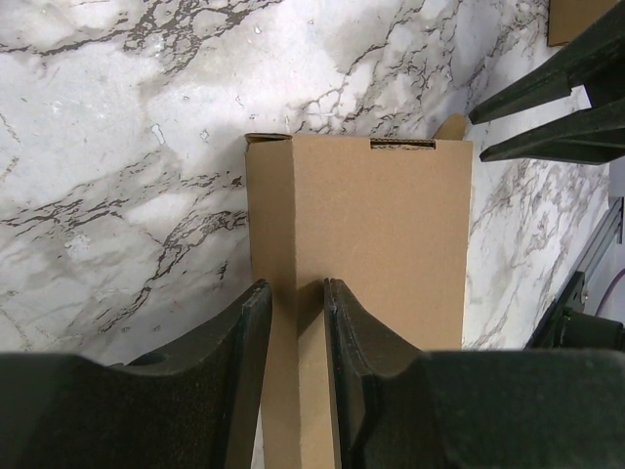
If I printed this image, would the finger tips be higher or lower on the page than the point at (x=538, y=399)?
Higher
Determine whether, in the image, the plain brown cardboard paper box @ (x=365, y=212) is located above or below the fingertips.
Above
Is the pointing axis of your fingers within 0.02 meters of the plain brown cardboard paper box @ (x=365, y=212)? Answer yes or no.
No
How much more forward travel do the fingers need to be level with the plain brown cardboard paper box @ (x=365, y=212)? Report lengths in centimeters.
2.8 centimeters
